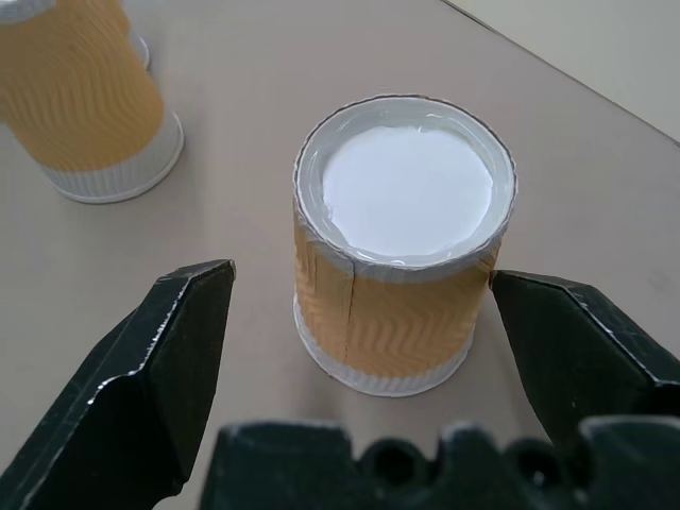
point 335,290 distance from point 362,139 (m)	0.04
depth reading for point 335,290 (m)	0.11
depth to point 451,224 (m)	0.10
3D dist point 65,118 to point 402,251 (m)	0.14
point 362,139 camera distance (m)	0.11
point 103,189/point 65,118 farther from lens	point 103,189
